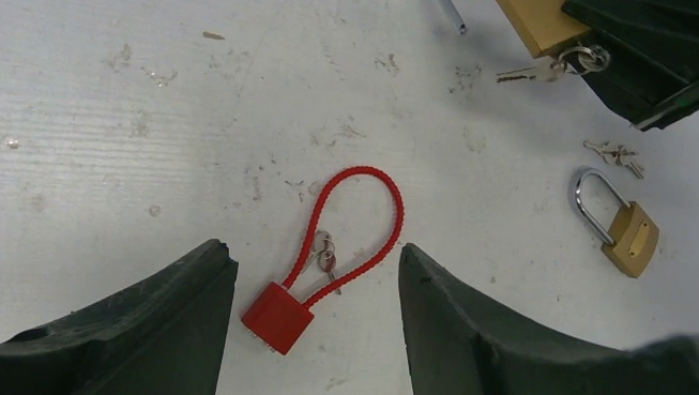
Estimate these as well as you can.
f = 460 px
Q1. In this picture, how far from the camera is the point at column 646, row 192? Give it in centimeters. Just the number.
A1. 46.4

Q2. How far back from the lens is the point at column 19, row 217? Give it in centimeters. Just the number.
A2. 23.0

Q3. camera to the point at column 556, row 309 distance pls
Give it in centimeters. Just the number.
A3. 40.7

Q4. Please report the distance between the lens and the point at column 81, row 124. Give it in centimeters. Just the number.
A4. 24.4

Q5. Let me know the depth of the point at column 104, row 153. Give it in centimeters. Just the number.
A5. 24.9

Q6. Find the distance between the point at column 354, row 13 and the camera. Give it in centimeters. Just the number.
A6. 32.1

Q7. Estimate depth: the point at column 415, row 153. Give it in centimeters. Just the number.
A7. 34.2

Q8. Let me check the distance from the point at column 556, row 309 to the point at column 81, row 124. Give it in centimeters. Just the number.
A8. 38.7

